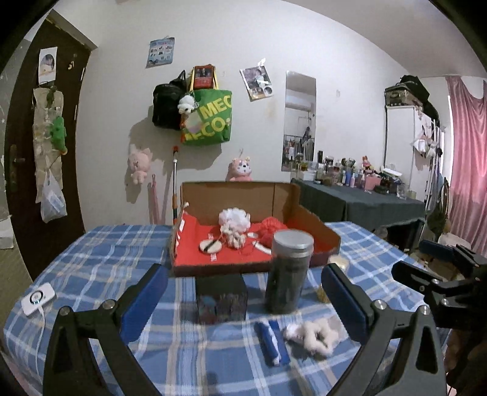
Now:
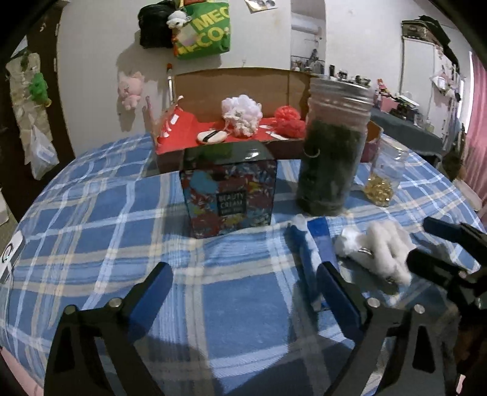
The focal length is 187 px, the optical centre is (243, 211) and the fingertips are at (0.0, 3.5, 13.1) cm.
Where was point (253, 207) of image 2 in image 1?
[234, 312]
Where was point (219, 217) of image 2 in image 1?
[215, 315]
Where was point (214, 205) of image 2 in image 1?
[213, 310]
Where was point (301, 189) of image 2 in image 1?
[266, 299]
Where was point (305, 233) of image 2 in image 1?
[267, 327]
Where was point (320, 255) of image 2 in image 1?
[276, 338]
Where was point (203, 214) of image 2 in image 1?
[206, 313]
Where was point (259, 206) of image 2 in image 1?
[238, 311]
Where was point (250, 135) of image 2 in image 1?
[239, 247]
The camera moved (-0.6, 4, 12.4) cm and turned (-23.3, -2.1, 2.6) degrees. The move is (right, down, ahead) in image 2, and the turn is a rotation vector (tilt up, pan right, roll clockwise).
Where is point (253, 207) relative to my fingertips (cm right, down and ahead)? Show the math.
Match in image 1: (234, 312)
Lens distortion: too large to triangulate
Estimated depth ≈ 14.7 cm
Right of the camera = (x − centre x) × depth ÷ focal length = (253 − 243) × 14.7 ÷ 187 = 0.8 cm
Down from the camera = (y − centre y) × depth ÷ focal length = (207 − 211) × 14.7 ÷ 187 = -0.3 cm
From the fingertips = (right, down, depth) − fingertips = (0.8, -0.3, 14.7) − (0.0, 3.5, 13.1) = (0.8, -3.8, 1.6) cm
Between the fingers? no
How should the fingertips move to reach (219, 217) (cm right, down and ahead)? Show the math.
Match in image 1: (215, 315)
Lens distortion: too large to triangulate
Estimated depth ≈ 14.5 cm
Right of the camera = (x − centre x) × depth ÷ focal length = (219 − 243) × 14.5 ÷ 187 = -1.9 cm
Down from the camera = (y − centre y) × depth ÷ focal length = (217 − 211) × 14.5 ÷ 187 = 0.5 cm
From the fingertips = (right, down, depth) − fingertips = (-1.9, 0.5, 14.5) − (0.0, 3.5, 13.1) = (-1.9, -3.0, 1.4) cm
Between the fingers? no
